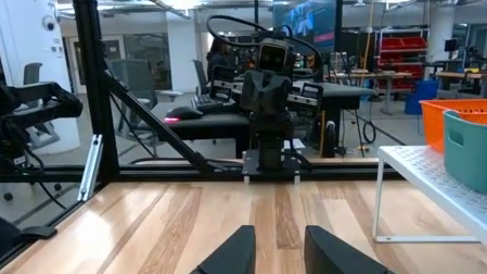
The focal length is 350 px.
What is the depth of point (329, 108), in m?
1.245
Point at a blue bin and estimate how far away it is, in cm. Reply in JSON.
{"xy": [425, 88], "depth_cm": 468.8}
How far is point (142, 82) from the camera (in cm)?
340.6
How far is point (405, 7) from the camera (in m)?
4.443
